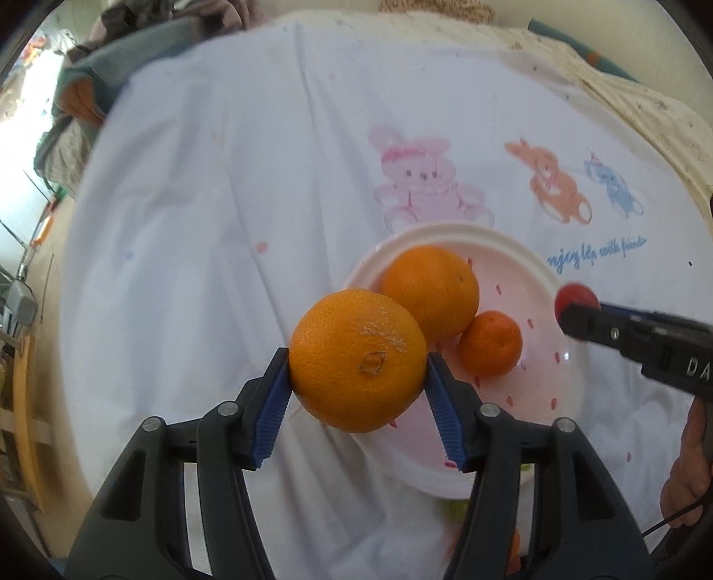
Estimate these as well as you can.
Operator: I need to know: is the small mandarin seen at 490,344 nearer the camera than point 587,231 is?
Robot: yes
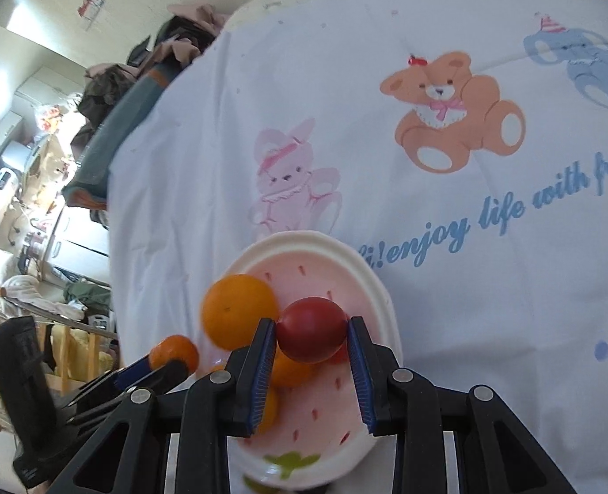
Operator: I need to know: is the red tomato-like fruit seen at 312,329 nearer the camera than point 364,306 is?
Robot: yes
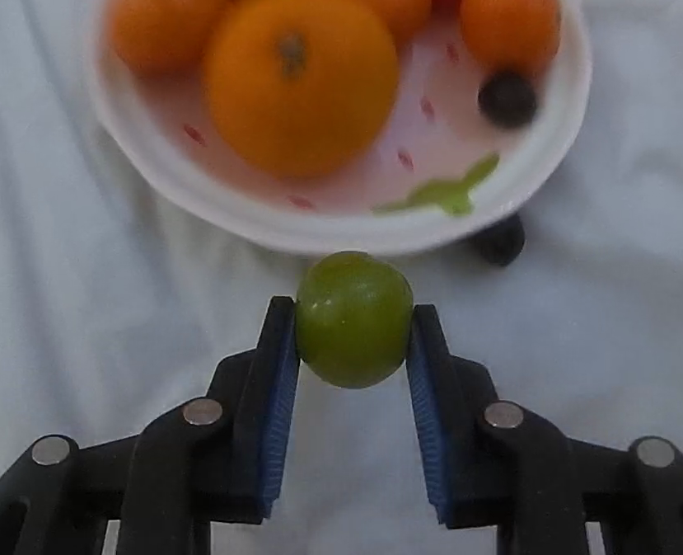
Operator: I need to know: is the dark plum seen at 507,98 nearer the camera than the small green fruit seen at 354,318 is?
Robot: no
